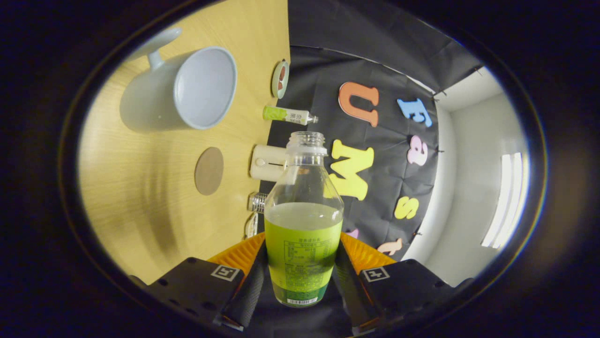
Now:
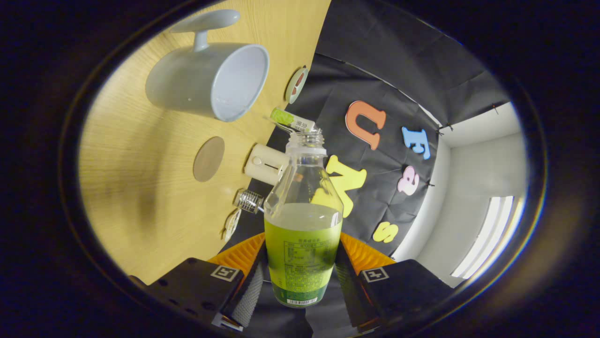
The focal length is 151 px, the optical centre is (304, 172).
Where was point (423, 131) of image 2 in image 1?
[418, 100]
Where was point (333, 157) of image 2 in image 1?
[337, 141]
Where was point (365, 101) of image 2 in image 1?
[354, 81]
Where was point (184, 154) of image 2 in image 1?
[182, 171]
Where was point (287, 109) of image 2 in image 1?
[278, 104]
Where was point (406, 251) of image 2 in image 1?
[432, 224]
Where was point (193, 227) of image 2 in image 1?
[213, 240]
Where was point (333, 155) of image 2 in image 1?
[336, 140]
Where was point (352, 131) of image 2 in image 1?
[349, 112]
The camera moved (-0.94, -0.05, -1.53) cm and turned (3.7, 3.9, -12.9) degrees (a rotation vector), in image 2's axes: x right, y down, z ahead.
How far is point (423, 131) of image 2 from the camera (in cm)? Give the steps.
Match in image 1: (418, 100)
Lens distortion: too large to triangulate
Depth by eye ≈ 98.1 cm
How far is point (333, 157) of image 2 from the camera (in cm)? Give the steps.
Match in image 1: (337, 141)
Lens distortion: small
With the camera's turn undone = (337, 141) rotated by (-3.7, -3.9, 12.9) degrees = (331, 158)
Shift in x = 331 − 333 = -2 px, too small to triangulate
Depth by eye ≈ 89.6 cm
